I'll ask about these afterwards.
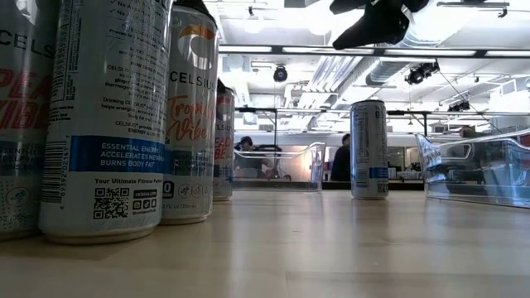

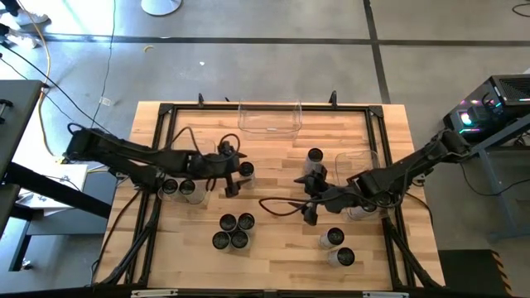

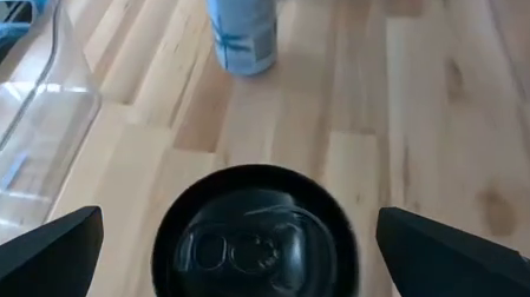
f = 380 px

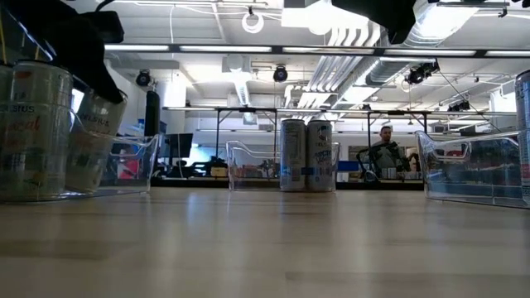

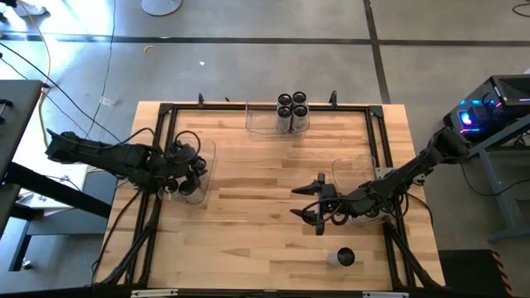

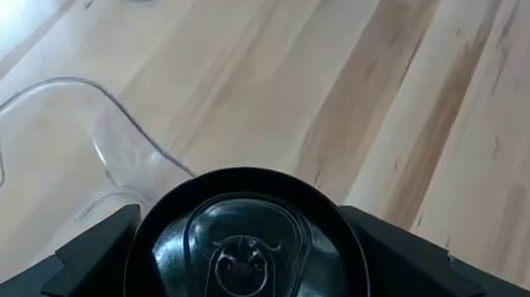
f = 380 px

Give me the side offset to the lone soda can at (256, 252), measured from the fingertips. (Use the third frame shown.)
0.2 cm right

